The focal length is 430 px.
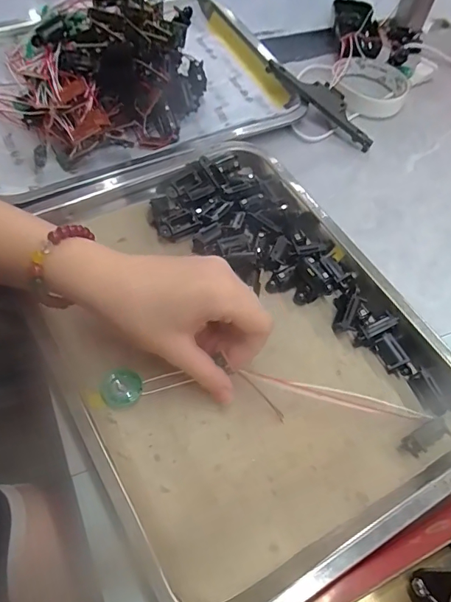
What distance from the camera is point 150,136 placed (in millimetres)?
455

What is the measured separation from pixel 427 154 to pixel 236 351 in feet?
1.134

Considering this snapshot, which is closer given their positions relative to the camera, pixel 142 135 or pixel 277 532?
pixel 277 532

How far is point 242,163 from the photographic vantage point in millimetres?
426

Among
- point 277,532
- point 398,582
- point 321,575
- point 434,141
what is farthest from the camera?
point 434,141

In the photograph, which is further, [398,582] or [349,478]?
[349,478]

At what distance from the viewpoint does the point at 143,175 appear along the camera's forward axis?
0.407m

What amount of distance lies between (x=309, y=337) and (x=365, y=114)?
0.992 ft

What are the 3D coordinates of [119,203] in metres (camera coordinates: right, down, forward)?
(-0.095, -0.084, 0.392)

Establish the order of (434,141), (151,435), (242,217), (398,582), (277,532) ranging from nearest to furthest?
(398,582) < (277,532) < (151,435) < (242,217) < (434,141)

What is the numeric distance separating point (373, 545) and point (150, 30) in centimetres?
45.2

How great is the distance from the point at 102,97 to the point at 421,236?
0.331 metres

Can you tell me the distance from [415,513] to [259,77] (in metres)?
0.471

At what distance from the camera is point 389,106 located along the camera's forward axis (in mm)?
516

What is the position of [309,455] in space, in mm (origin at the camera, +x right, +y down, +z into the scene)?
(58, 108, 285)

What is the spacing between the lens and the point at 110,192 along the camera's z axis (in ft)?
1.283

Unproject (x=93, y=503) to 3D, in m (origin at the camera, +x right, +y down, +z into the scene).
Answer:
(-0.088, 0.135, 0.266)

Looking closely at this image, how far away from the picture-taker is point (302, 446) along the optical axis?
0.288m

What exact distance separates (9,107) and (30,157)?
64 mm

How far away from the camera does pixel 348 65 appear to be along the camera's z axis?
54.2 centimetres

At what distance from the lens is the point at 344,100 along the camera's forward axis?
496 millimetres

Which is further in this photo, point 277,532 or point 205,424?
point 205,424

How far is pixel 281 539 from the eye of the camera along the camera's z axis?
253 millimetres
